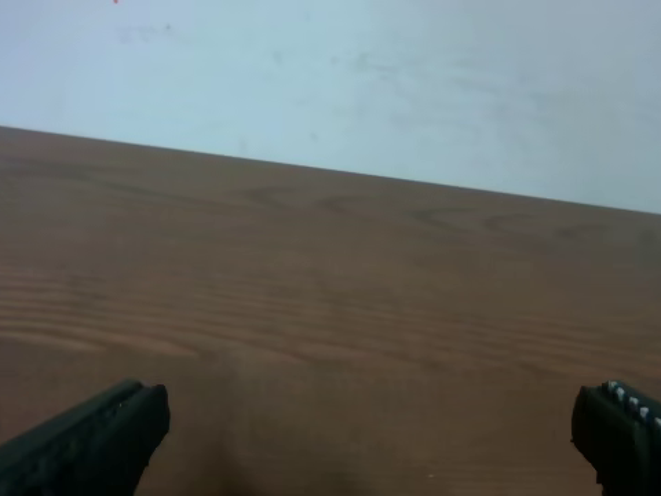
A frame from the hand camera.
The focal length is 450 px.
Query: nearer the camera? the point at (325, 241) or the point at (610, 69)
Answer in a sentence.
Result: The point at (325, 241) is the nearer one.
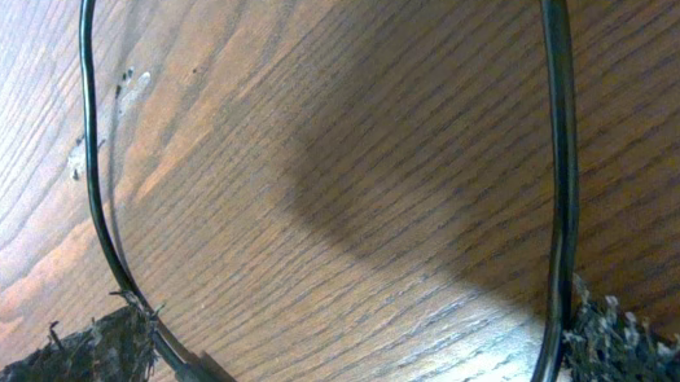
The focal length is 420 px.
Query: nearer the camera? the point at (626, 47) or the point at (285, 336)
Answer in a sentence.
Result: The point at (626, 47) is the nearer one.
